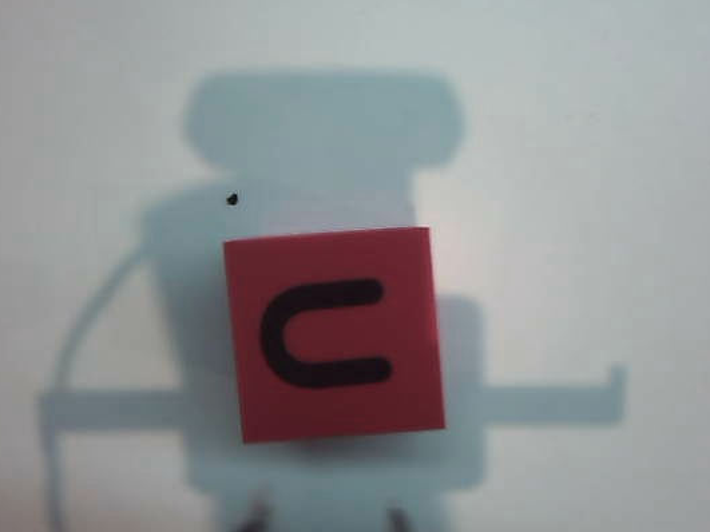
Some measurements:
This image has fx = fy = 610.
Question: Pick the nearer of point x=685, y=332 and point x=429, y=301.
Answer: point x=429, y=301

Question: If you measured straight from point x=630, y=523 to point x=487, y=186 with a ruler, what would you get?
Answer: 12.3 cm

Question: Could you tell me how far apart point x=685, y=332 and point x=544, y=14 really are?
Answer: 11.2 cm

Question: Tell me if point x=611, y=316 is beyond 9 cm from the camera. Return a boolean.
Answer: true

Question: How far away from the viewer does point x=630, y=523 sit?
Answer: 19.9 cm

